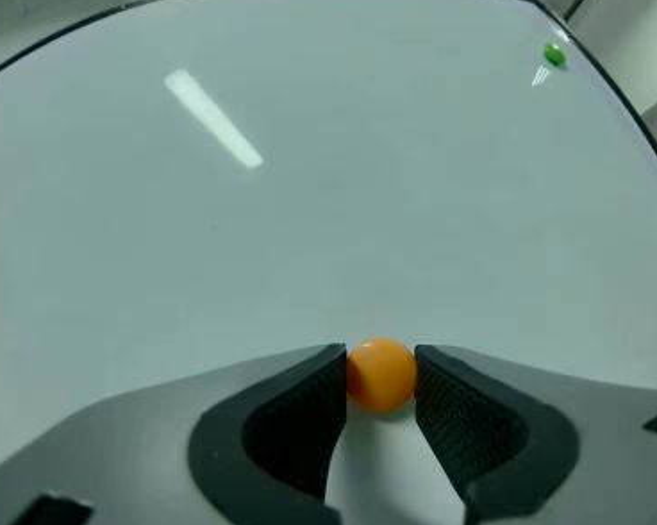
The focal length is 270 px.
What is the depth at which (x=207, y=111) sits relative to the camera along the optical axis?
0.485ft

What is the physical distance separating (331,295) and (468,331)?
0.07 meters

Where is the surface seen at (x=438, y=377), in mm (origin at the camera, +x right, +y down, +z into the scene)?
(37, 42, 88)

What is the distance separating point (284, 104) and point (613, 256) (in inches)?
9.52

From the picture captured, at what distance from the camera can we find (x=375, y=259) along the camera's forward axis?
0.415 feet

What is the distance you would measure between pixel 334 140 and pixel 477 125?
0.10m

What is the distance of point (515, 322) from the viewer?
11.7 cm

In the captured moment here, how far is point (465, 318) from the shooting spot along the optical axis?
119 mm

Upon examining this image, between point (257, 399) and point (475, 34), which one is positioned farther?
point (475, 34)

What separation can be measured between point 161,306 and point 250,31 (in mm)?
207

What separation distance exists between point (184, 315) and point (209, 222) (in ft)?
0.15

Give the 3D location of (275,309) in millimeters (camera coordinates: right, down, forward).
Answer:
(-23, 21, 122)

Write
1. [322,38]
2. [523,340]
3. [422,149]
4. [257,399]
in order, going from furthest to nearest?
1. [322,38]
2. [422,149]
3. [523,340]
4. [257,399]

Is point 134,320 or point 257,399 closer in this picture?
point 257,399

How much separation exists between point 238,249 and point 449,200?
0.365ft

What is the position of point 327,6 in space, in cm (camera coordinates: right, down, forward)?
(-1.1, -22.7, 17.8)

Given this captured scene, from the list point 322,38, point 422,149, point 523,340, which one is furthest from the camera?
point 322,38

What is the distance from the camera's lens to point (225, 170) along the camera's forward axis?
0.14 metres

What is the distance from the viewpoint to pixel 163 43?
0.548 ft

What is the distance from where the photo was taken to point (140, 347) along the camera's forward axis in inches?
4.64

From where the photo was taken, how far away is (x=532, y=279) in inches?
4.80

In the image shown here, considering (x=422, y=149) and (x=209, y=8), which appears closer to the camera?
(x=422, y=149)

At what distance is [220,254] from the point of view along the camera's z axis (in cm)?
12.8
